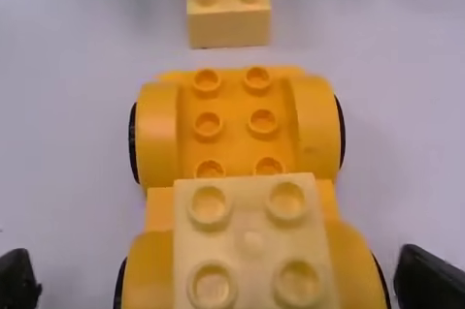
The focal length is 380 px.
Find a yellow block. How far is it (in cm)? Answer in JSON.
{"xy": [253, 120], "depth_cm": 11.4}
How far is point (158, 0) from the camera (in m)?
0.18
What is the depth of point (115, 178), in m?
0.13
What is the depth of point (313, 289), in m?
0.07
